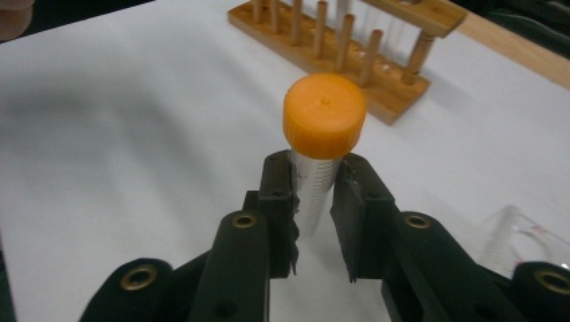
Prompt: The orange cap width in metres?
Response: Roughly 0.016 m

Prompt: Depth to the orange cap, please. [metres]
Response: Roughly 0.058 m

